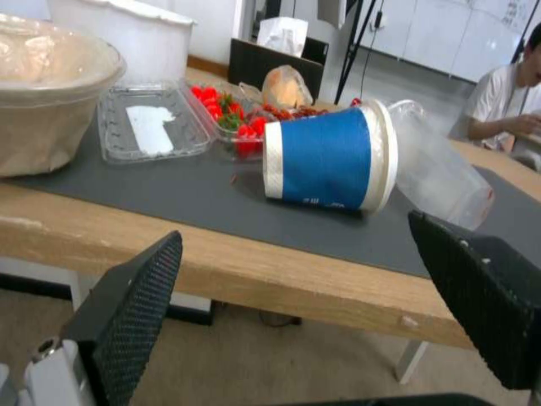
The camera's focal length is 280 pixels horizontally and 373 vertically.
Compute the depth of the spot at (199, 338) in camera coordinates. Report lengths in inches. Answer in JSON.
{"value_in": 40.4}

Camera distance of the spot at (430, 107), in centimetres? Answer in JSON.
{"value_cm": 287.6}

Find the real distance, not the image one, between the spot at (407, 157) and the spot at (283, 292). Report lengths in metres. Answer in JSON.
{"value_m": 0.224}

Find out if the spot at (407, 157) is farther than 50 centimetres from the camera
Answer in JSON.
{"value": false}

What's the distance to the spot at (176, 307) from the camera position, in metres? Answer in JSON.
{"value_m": 1.045}

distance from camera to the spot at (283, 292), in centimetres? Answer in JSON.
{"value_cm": 18.7}

